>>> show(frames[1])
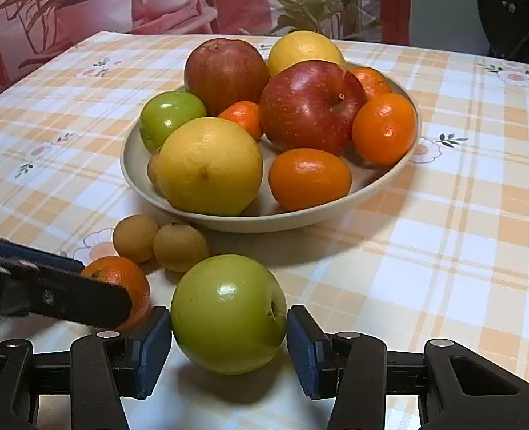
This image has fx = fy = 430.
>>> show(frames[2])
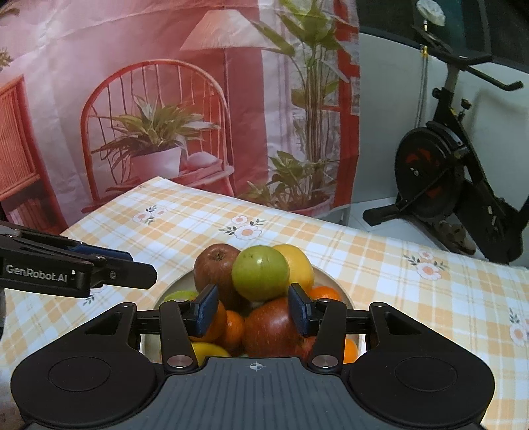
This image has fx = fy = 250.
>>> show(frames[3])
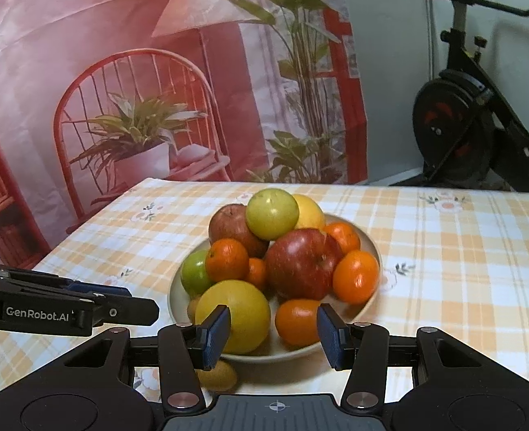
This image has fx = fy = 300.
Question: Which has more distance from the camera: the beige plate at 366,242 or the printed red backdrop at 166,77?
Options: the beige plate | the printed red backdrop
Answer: the printed red backdrop

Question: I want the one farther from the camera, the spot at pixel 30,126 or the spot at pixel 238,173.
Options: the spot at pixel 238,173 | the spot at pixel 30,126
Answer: the spot at pixel 238,173

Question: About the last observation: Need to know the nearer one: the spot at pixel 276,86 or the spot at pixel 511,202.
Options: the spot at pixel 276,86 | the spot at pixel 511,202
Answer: the spot at pixel 511,202

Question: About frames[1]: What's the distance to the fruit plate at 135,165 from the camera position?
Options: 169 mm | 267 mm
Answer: 267 mm

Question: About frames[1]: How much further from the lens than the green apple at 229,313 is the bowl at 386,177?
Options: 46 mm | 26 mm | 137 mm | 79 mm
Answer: 79 mm

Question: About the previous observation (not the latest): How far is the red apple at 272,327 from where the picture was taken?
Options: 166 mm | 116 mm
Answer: 166 mm

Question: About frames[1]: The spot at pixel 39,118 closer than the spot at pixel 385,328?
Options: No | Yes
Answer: No

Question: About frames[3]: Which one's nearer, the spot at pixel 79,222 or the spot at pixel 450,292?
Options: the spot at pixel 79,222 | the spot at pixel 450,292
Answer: the spot at pixel 450,292

